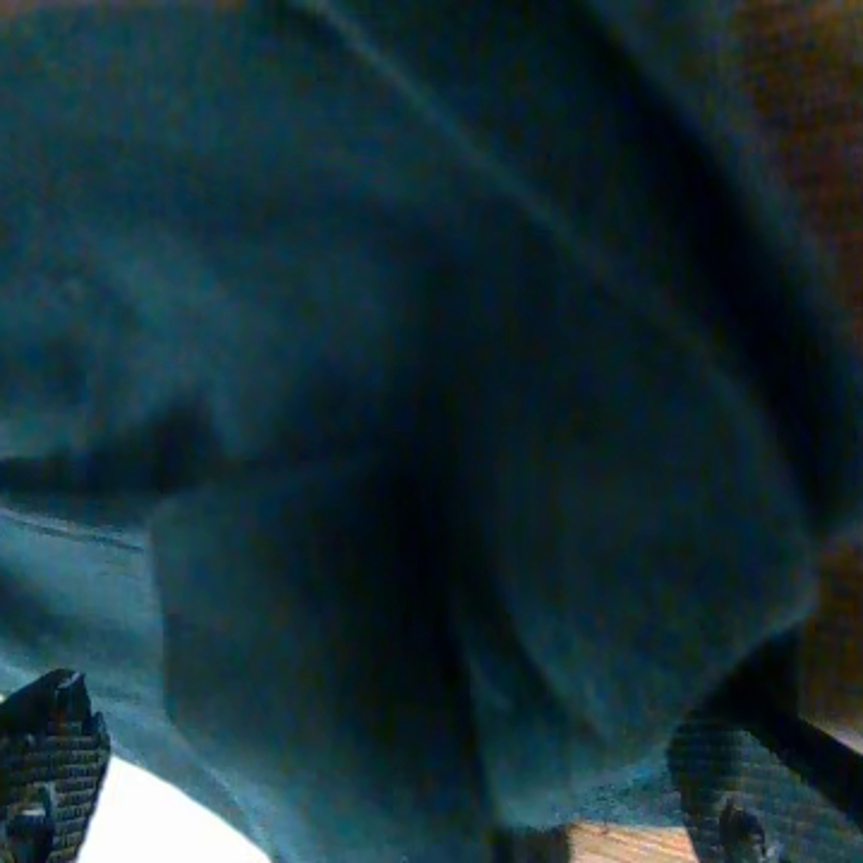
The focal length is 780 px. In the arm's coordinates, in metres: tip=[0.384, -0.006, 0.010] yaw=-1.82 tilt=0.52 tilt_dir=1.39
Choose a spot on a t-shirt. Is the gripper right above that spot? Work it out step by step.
T-shirt: pixel (240, 358)
Going straight down, the gripper lands at: (384, 714)
Offset right in the image ≈ -0.029 m
Offset up in the image ≈ 0.036 m
Image right, in the arm's axes = (cos(yaw), sin(yaw)) = (cos(-1.82), sin(-1.82)) = (-0.247, -0.969)
Image up, in the arm's axes = (-sin(yaw), cos(yaw)) = (0.969, -0.247)
Move = offset right · image right + offset up · image up = -0.029 · (-0.247, -0.969) + 0.036 · (0.969, -0.247) = (0.042, 0.019) m
New position = tip + move = (0.384, -0.006) + (0.042, 0.019) = (0.426, 0.013) m
Length of the move = √(0.042² + 0.019²) = 0.046 m
Lined up (within 0.02 m)? 0.046 ≥ 0.02, so no
